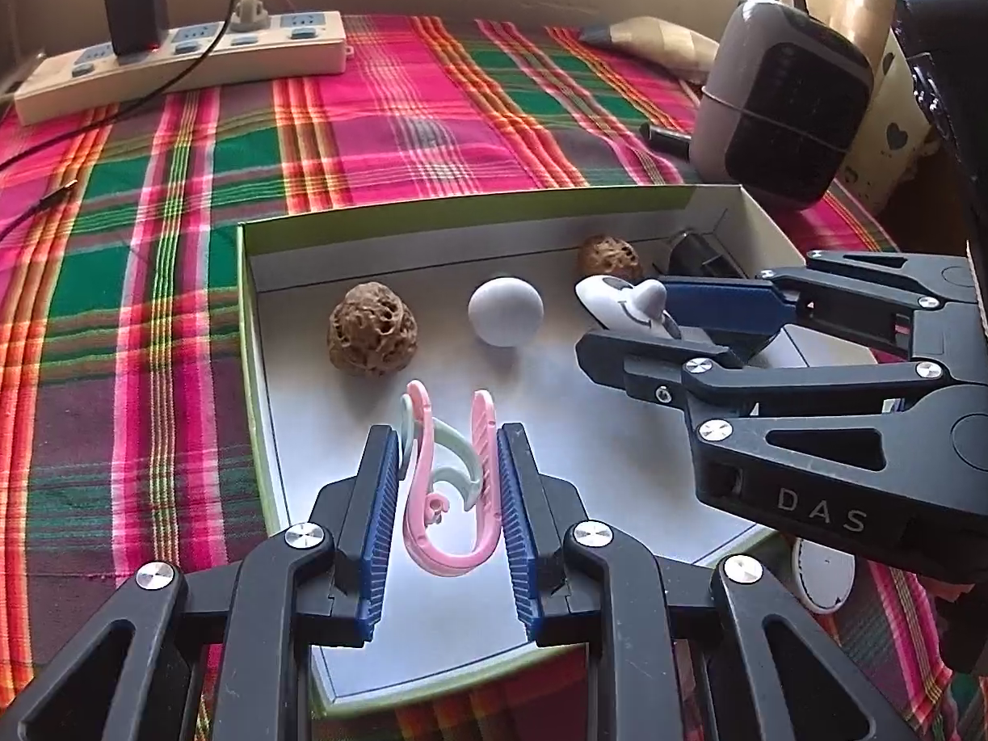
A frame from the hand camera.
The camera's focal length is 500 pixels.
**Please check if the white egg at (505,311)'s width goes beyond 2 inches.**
no

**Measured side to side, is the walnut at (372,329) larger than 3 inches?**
no

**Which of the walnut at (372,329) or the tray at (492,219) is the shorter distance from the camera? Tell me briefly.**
It looks like the walnut is nearer.

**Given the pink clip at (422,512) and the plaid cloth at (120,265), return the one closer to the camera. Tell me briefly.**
The pink clip is closer.

